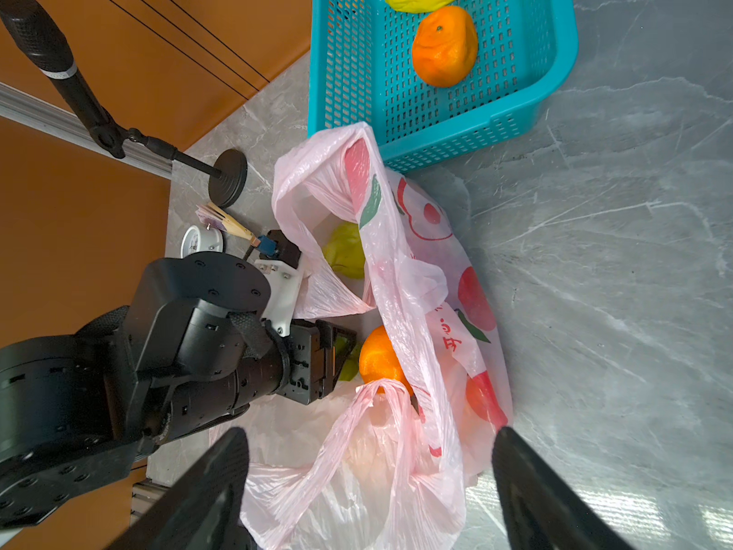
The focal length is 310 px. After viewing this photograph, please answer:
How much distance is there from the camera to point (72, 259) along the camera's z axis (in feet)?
2.151

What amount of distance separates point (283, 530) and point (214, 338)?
0.138 metres

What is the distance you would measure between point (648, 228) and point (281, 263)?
30.8 centimetres

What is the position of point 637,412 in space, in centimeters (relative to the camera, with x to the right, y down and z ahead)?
(21.7, 10.2, 24.7)

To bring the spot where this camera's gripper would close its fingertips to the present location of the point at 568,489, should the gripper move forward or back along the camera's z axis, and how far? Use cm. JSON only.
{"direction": "back", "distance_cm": 2.7}

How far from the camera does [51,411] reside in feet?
0.518

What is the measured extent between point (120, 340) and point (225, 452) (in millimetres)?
157

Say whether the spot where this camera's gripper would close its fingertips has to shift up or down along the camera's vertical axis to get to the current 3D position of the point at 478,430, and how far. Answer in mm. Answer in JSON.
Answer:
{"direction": "down", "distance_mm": 55}

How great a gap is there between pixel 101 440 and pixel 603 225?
1.287 ft

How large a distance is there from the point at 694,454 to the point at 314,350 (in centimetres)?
29.8

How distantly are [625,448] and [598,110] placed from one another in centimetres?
28.1

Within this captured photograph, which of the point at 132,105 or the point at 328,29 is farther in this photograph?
the point at 132,105

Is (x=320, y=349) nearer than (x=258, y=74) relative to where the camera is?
Yes

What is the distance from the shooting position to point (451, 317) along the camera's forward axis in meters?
0.213

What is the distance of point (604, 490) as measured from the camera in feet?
0.828

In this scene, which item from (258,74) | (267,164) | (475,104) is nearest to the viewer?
(475,104)

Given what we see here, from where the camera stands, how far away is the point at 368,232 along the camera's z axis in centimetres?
21.4

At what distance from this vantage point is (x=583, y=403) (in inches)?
10.51

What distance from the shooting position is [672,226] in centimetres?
24.9

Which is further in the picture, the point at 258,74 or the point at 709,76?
the point at 258,74

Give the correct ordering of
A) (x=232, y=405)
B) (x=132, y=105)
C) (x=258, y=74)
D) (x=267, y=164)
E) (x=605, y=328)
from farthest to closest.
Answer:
(x=132, y=105) → (x=258, y=74) → (x=267, y=164) → (x=605, y=328) → (x=232, y=405)

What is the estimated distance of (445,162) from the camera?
0.371 m

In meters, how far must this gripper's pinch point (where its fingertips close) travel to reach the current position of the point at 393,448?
0.174

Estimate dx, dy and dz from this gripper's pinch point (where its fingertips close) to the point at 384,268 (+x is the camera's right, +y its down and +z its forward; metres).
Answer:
(0.012, -0.053, 0.112)

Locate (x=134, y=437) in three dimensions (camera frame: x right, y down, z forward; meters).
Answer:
(-0.131, 0.086, 0.177)

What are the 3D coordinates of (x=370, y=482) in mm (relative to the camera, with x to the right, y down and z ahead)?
(3, 147, 237)

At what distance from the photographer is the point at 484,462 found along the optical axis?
0.728 feet
